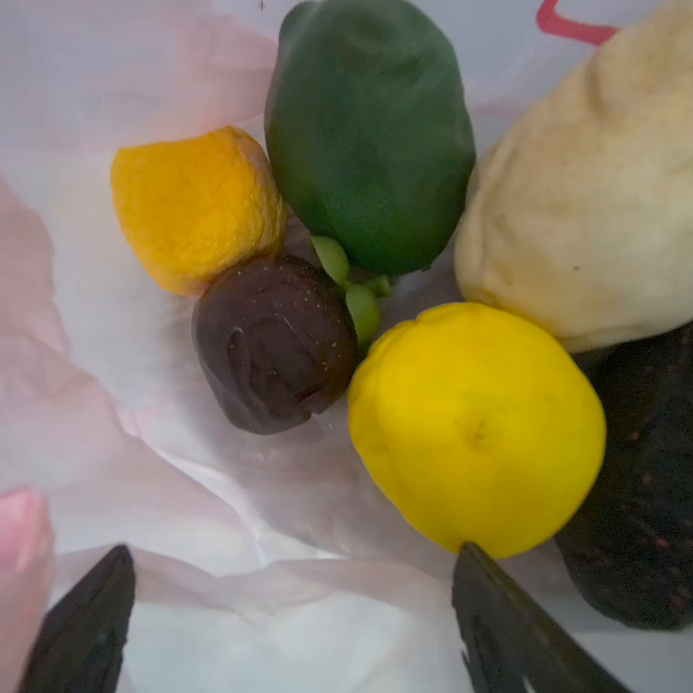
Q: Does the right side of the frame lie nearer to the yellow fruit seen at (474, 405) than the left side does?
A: yes
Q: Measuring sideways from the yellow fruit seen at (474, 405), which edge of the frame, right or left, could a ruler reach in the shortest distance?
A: right
